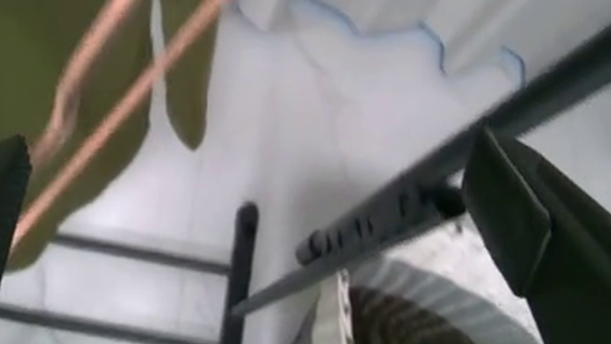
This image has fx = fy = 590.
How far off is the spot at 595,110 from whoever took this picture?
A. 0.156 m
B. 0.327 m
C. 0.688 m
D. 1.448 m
D. 1.448 m
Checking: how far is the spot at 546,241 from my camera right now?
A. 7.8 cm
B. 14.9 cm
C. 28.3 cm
B. 14.9 cm
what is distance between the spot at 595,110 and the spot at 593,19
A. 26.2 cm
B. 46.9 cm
A. 26.2 cm
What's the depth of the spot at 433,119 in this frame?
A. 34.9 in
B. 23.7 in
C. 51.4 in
C. 51.4 in
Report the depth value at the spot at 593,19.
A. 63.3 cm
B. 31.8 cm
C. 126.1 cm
C. 126.1 cm
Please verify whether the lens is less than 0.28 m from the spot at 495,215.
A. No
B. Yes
B. Yes
